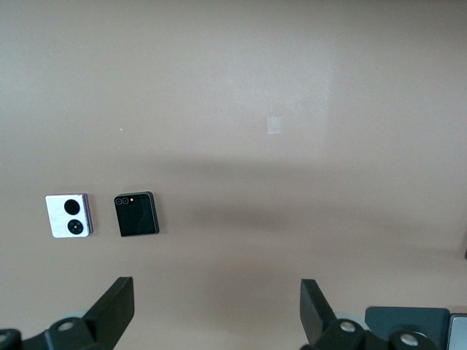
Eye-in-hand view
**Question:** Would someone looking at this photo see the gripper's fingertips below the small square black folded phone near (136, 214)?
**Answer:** yes

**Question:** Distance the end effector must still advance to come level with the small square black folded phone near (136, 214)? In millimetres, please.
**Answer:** 370

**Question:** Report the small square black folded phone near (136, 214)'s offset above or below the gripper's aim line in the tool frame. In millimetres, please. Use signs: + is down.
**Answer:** 40

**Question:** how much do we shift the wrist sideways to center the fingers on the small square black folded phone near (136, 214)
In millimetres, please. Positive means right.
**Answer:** -180

